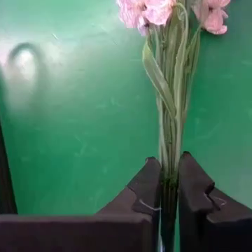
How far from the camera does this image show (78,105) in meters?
0.199

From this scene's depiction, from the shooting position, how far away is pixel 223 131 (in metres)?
0.154

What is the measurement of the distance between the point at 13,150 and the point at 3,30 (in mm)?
156

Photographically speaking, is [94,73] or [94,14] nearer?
[94,73]

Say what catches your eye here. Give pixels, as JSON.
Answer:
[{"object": "white flower stem", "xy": [170, 105]}]

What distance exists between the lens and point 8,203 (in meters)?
0.174

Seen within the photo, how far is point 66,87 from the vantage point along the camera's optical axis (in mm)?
211

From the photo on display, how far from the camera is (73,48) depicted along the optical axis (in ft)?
0.750

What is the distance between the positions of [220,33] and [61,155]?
0.539ft

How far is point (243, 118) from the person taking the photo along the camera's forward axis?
153mm

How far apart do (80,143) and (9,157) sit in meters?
0.066

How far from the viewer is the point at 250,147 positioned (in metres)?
0.144

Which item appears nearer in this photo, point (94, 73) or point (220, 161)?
point (220, 161)

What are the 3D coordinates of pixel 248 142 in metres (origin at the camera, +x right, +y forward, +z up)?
(0.083, 0.146, -0.011)

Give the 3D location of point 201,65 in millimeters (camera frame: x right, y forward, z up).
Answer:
(62, 180, 49)

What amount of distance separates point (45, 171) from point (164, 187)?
0.401ft

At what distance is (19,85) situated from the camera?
0.229 m

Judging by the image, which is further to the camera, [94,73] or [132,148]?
[94,73]
